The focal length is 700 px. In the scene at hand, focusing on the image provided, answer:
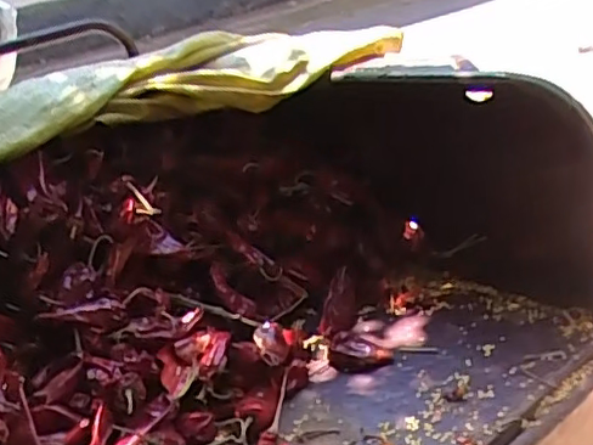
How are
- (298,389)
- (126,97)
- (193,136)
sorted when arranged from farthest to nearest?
(193,136)
(126,97)
(298,389)

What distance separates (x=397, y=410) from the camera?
22.23 inches

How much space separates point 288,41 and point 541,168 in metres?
0.308

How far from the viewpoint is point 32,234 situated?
2.054ft

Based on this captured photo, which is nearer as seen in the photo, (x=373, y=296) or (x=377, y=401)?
(x=377, y=401)

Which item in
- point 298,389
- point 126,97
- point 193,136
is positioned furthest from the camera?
point 193,136

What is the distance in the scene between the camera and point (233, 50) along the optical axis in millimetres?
812

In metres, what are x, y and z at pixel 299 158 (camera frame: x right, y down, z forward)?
(0.003, -0.073, 0.804)

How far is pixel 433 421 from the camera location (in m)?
0.541

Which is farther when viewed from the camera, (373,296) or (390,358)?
(373,296)

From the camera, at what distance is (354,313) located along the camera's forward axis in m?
0.695

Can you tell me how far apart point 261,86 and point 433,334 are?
11.67 inches

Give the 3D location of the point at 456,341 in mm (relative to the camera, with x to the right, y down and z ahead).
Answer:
(143, 106, 630)

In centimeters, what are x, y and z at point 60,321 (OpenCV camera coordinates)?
(-20.1, 8.4, 59.3)

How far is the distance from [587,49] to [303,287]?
2.202 m

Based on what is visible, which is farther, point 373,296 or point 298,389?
point 373,296

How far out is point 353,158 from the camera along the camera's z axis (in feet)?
2.632

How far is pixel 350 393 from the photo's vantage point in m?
0.601

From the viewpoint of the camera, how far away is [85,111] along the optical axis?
0.667 meters

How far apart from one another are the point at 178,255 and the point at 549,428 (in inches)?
14.44

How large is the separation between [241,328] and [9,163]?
0.859 feet

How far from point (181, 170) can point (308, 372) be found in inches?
9.95

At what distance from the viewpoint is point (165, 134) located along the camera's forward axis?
71.6cm
